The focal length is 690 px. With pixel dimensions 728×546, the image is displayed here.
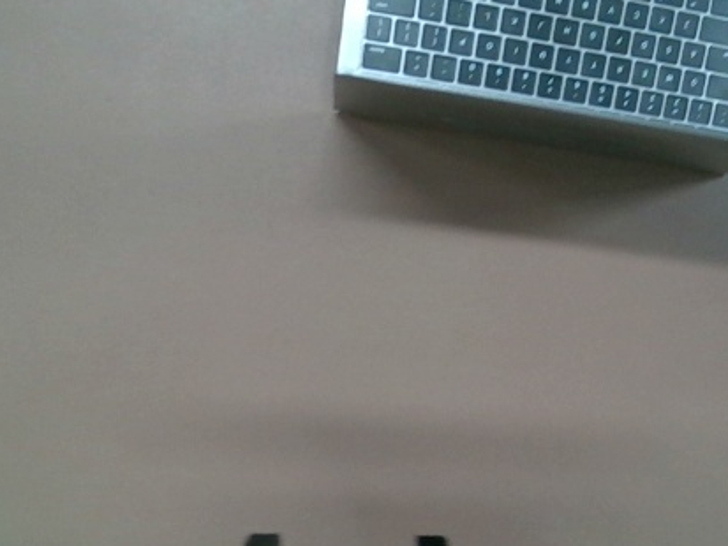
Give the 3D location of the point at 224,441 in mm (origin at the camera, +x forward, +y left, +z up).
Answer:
(503, 103, -125)

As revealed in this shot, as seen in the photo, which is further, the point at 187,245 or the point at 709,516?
the point at 709,516

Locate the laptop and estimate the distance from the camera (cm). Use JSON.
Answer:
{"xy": [559, 39], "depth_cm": 47.4}

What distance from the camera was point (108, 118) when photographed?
1.541ft

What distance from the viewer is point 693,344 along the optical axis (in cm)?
51.5

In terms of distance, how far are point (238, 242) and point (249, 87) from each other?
10.5 centimetres

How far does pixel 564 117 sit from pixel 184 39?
0.868 ft

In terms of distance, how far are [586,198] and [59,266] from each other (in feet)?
1.233

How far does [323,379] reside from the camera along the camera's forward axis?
50.2cm

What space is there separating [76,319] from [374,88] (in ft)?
0.925

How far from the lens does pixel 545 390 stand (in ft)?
1.682

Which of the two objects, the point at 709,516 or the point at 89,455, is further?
the point at 709,516

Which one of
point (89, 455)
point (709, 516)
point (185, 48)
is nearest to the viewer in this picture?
point (185, 48)

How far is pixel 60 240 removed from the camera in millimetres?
478

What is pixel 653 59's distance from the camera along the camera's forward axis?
48.0 centimetres

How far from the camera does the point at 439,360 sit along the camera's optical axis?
505 millimetres

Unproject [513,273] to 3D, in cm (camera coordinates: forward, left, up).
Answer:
(50.0, -11.0, -0.1)

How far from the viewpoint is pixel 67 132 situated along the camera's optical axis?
0.469 m
